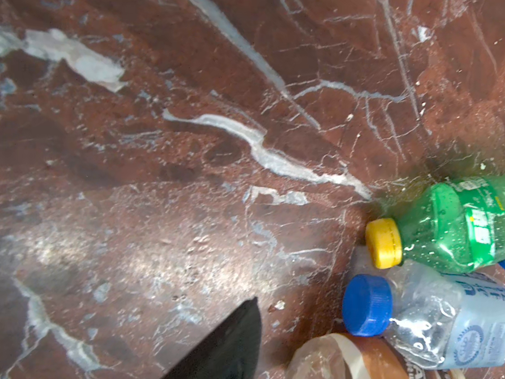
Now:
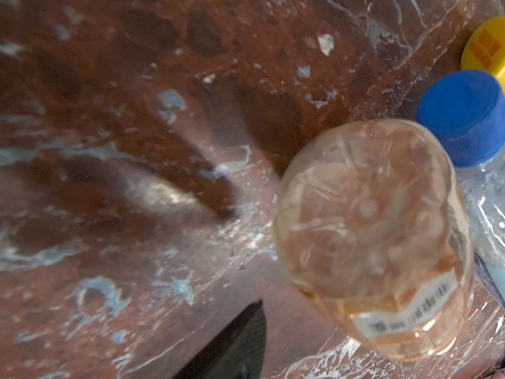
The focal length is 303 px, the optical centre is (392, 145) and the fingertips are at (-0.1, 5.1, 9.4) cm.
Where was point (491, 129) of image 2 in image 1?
[380, 310]
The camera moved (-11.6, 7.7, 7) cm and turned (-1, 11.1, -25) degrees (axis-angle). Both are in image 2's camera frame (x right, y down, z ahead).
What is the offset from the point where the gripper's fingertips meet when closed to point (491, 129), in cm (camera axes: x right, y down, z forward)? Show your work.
In image 1: (380, 310)
Lens distortion: small
With the camera's turn undone = (380, 310) rotated by (1, -11.1, 25) degrees = (251, 277)
Parallax in x = 251 - 491 = -240 px
Pixels from centre = 251 - 392 = -141 px
Depth = (focal length * move right - pixels from centre * move ahead) / parallax = (303 * (-11.6) - (-141) * 7) / (-240) = (-3514.8 - (-987)) / (-240) = -2527.8 / (-240) = 10.5 cm
Right of the camera = (x - centre x) * depth / focal length = (491 - 392) * 10.5 / 303 = 3.4 cm
Down from the camera = (y - centre y) * depth / focal length = (129 - 145) * 10.5 / 303 = -0.6 cm
Offset = (right, down, depth) - fingertips = (3.4, -0.6, 10.5) - (-0.1, 5.1, 9.4) = (3.5, -5.7, 1.1) cm
Between the fingers? no
